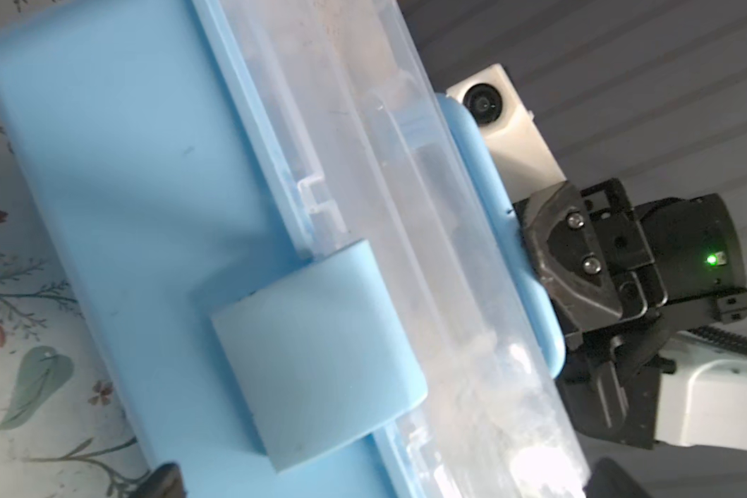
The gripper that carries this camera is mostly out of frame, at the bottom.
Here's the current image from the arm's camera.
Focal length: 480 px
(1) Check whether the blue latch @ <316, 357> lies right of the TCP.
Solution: No.
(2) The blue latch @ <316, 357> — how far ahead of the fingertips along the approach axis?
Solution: 3.2 centimetres or so.
